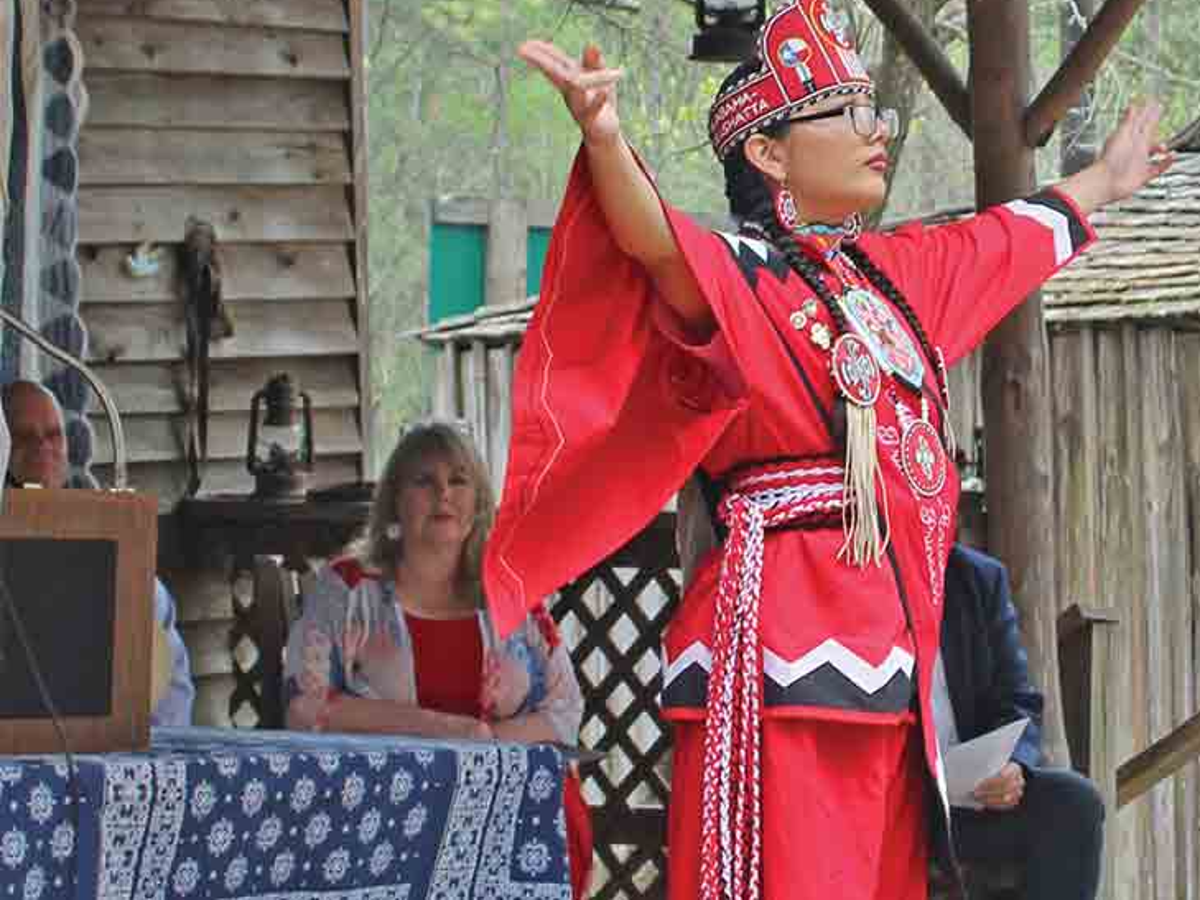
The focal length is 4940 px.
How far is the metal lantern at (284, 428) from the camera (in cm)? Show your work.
Endpoints: (280, 372), (280, 499)
Real span ≈ 33.1 cm
Apparent span = 499 − 372 = 127 px
Distance = focal length × real span ÷ apparent span = 4940 × 33.1 ÷ 127 = 1287.5 cm
